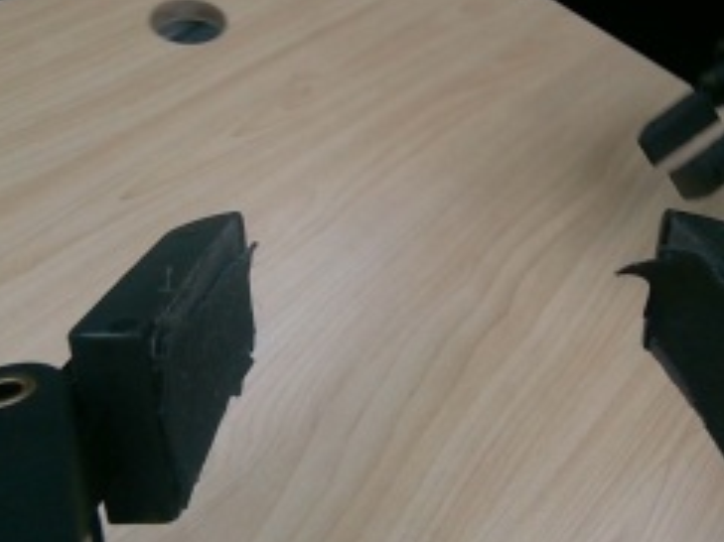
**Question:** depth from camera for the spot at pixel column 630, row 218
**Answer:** 39.7 centimetres

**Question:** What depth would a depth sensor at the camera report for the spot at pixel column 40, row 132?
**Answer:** 37.1 centimetres

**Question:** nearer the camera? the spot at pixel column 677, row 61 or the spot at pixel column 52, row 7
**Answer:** The spot at pixel column 52, row 7

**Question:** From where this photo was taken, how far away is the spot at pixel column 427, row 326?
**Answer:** 33.4 centimetres

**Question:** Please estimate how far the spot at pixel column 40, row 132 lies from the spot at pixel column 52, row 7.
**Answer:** 11.2 centimetres

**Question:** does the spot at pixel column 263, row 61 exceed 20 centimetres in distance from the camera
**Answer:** Yes

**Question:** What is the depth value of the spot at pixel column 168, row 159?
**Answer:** 37.3 centimetres

